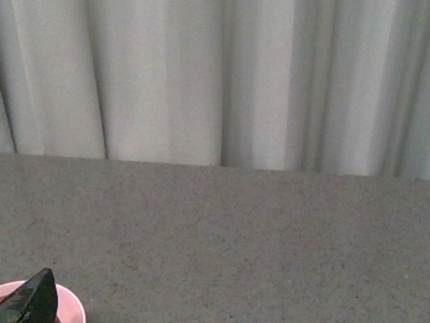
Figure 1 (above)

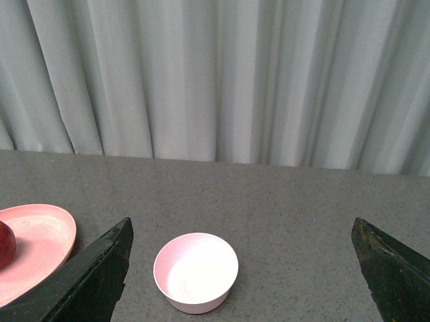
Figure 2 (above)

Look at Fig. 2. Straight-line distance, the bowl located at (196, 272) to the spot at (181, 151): three hundred seventy-two millimetres.
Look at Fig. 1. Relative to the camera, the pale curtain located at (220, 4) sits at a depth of six hundred twenty-five millimetres.
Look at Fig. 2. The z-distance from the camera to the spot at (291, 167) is seven hundred five millimetres.
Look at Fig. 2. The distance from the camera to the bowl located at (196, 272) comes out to four hundred twenty-four millimetres.
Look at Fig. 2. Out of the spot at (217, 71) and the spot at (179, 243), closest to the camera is the spot at (179, 243).
